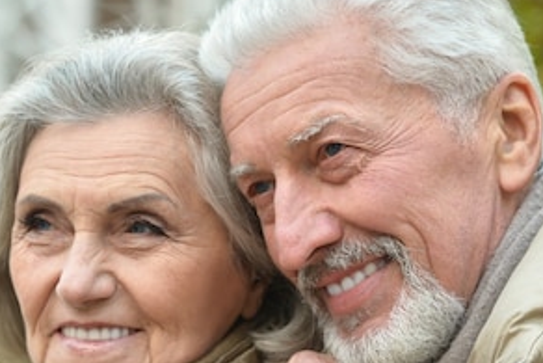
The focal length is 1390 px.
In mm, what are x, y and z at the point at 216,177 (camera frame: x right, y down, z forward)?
(-85, -6, 2148)

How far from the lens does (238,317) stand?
7.42ft

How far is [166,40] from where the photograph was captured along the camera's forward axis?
7.42 feet

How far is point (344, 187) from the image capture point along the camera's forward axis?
78.0 inches

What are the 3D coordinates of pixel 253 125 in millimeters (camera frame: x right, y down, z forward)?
(-26, -81, 2039)

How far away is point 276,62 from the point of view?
2.02 metres

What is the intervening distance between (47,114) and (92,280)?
0.30m

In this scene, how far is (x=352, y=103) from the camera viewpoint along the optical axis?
196 centimetres

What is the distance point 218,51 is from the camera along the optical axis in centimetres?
213

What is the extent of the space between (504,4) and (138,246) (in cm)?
65

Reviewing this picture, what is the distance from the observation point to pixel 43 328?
7.28ft

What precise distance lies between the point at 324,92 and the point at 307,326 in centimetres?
42

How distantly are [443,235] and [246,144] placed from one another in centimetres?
32

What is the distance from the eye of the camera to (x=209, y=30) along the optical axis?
2.19m

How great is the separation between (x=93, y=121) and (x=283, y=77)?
1.15 feet

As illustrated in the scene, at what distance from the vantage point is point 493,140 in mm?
2004

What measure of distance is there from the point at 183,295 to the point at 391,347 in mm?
355

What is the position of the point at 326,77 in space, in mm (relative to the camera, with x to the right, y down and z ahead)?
(76, -146, 1977)
